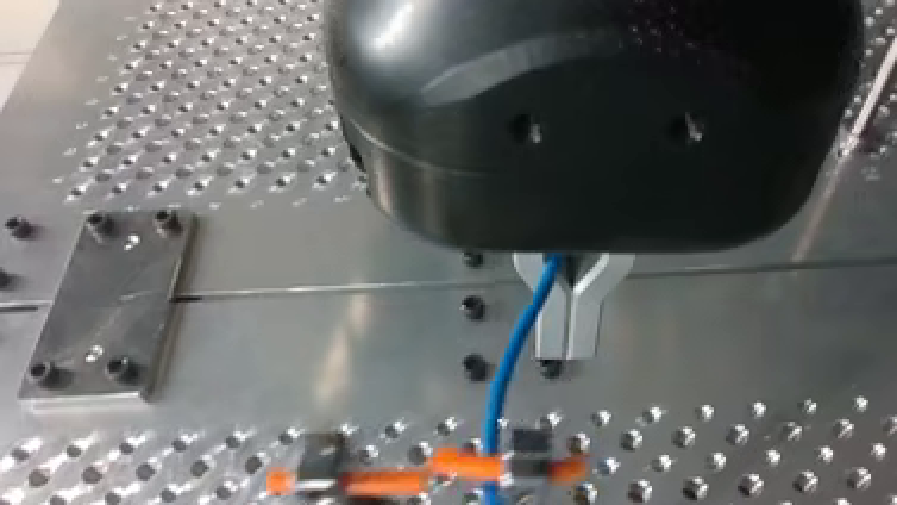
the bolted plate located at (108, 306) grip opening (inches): 2.1
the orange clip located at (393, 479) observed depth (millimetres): 96
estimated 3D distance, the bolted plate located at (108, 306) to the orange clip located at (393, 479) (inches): 10.5
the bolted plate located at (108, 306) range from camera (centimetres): 31.0
